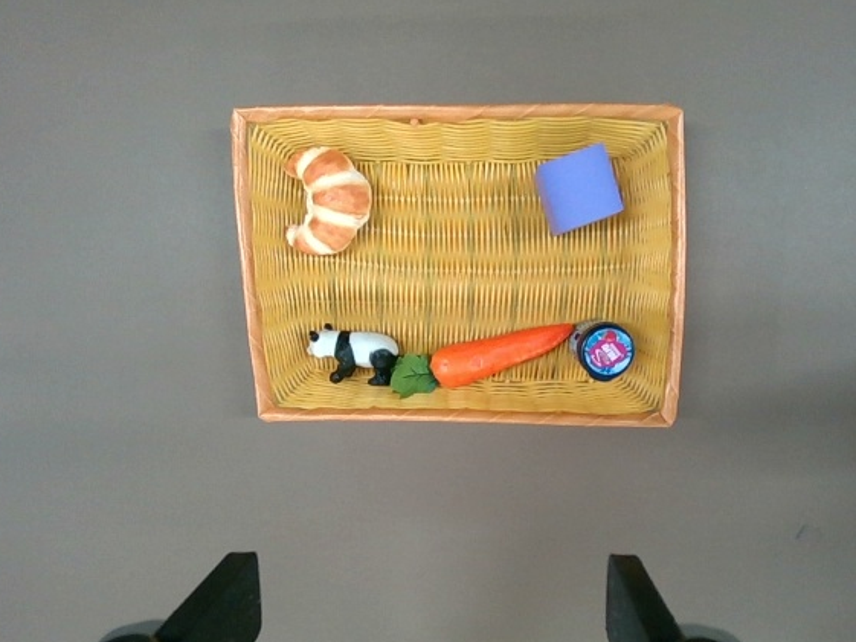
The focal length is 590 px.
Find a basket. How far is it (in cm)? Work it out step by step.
Pixel: (456, 260)
Edge pixels: (241, 264), (684, 264)
Span in pixels = 684 - 241 = 443 px
True span ~ 39.9 cm
Depth = focal length * true span / span in pixels = 590 * 39.9 / 443 = 53.1 cm
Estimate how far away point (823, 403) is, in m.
0.600
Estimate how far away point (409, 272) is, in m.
0.590
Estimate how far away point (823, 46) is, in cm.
54.6
